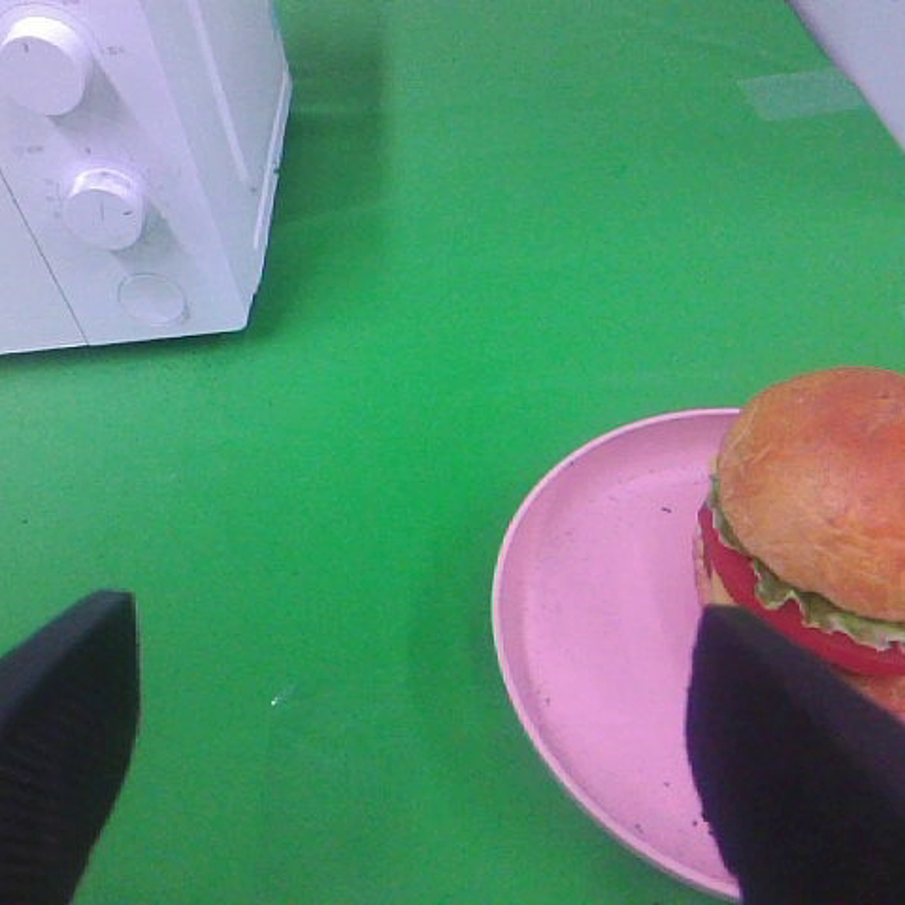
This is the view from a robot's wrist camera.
The burger at <868, 521> sits 20.0cm from the gripper's fingertips.
The left/right gap between the gripper fingers and the smooth round pink plate at <611, 625> measures 8.0cm to the right.
Looking through the camera, the smooth round pink plate at <611, 625> is about 37.7cm away.
